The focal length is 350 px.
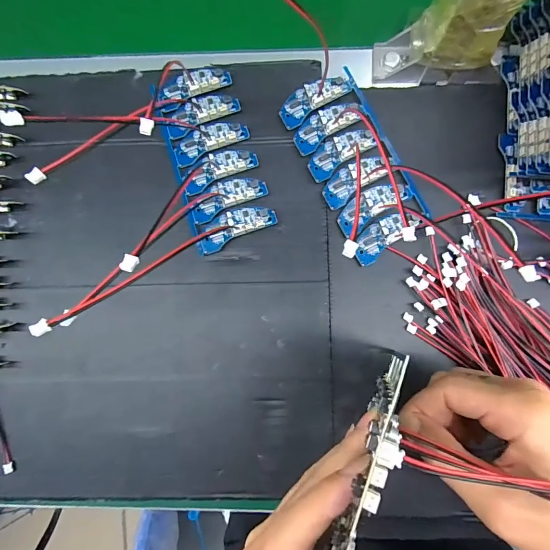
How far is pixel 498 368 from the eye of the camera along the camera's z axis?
0.26 metres

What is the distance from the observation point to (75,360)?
30.3 cm

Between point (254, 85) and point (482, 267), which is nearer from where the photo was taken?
point (482, 267)

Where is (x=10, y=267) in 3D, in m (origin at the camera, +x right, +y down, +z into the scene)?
(-0.226, -0.007, 0.312)

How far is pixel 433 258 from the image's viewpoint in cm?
27.9

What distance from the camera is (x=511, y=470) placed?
0.541ft

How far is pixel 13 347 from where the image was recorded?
308 mm

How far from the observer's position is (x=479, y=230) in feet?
0.92

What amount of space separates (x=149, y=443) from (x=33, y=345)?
0.427 ft

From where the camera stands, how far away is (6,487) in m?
0.29

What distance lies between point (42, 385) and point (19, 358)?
3.1 cm

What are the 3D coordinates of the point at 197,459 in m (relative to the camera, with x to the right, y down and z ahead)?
(-0.060, 0.143, 0.279)

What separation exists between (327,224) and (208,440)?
19.6 centimetres

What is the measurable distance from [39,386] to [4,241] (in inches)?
5.00

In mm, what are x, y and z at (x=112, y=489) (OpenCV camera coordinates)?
(-126, 168, 284)

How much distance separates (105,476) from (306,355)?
18.5cm

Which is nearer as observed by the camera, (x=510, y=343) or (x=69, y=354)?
(x=510, y=343)

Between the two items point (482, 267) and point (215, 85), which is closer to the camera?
point (482, 267)

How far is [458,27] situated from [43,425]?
0.44 m

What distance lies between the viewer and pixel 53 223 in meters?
0.32

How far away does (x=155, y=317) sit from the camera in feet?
0.98
